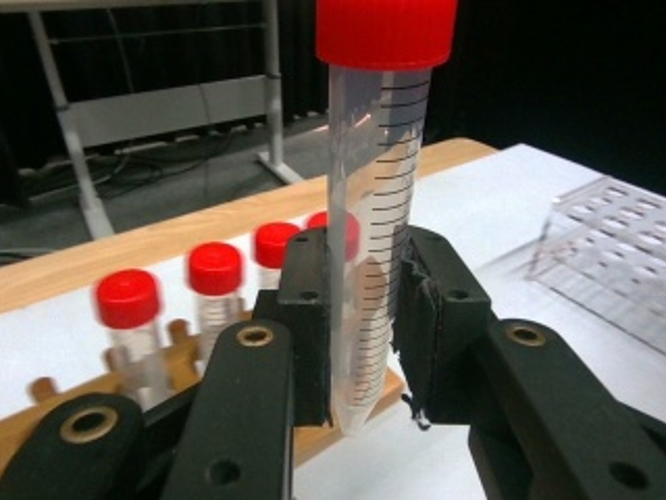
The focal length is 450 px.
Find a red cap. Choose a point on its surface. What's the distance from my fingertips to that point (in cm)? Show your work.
Where the fingertips would meet: at (358, 280), depth ~ 11.4 cm
Red cap: at (383, 36), depth ~ 5.9 cm
Ahead = object depth - fingertip depth = 5.9 - 11.4 = -5.5 cm
Right of the fingertips ~ -0.1 cm
Down from the fingertips ~ -3.5 cm
Straight-line distance = sqrt(ahead**2 + right**2 + down**2) = sqrt((-5.5)**2 + (-0.1)**2 + (-3.5)**2) = 6.5 cm
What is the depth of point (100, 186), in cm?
179.0
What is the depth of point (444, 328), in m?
0.074
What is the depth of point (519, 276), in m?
0.376
